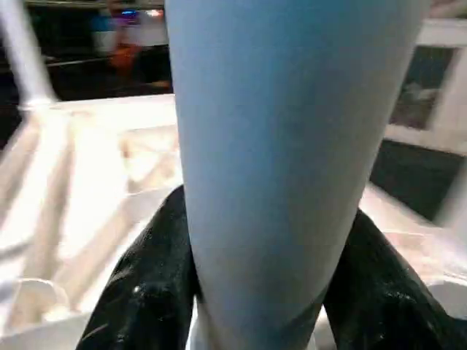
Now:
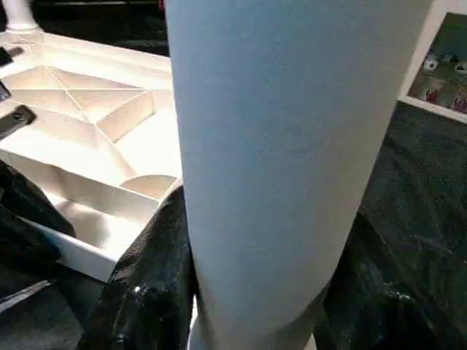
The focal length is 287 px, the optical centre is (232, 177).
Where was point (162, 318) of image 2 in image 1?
on the gripper
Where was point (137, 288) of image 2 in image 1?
on the gripper
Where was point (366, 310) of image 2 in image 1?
on the gripper
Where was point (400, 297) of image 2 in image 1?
on the gripper
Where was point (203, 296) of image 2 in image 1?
on the gripper
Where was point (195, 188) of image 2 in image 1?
moved
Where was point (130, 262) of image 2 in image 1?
on the gripper
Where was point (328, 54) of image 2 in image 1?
out of view
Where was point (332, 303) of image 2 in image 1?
on the gripper
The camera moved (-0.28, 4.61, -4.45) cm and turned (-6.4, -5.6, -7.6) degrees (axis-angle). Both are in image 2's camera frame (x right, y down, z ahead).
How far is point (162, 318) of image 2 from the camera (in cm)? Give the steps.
Same point in image 1: it moves with the camera, so can't triangulate
Estimated depth ~ 5.9 cm
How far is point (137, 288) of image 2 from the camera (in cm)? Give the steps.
Same point in image 1: it moves with the camera, so can't triangulate
Estimated depth ~ 5.6 cm
